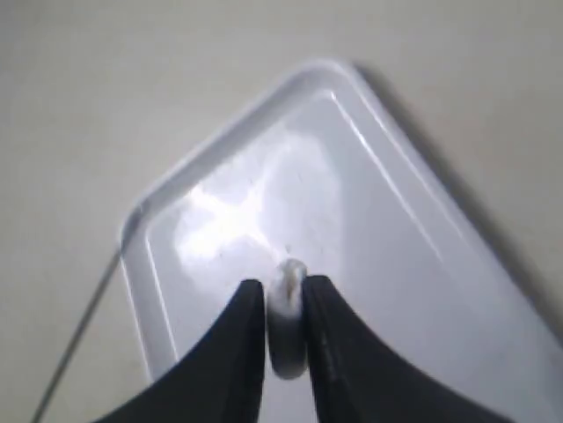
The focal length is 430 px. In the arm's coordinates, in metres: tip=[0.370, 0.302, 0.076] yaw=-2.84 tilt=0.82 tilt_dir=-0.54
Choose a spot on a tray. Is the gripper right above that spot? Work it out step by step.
Tray: at (313, 178)
Spot straight below the gripper: (390, 309)
Error right in the image: about -0.039 m
Error up in the image: about 0.062 m
Image right, in the arm's axes = (cos(yaw), sin(yaw)) = (cos(-2.84), sin(-2.84)) = (-0.955, -0.297)
Image up, in the arm's axes = (-sin(yaw), cos(yaw)) = (0.297, -0.955)
Move = error right * image right + error up * image up = -0.039 * (-0.955, -0.297) + 0.062 * (0.297, -0.955) = (0.056, -0.048) m
New position = tip + move = (0.370, 0.302) + (0.056, -0.048) = (0.426, 0.254) m
Length of the move = sqrt(0.056^2 + (-0.048)^2) = 0.074 m
Lined up (within 0.02 m)? 0.074 >= 0.02, so no
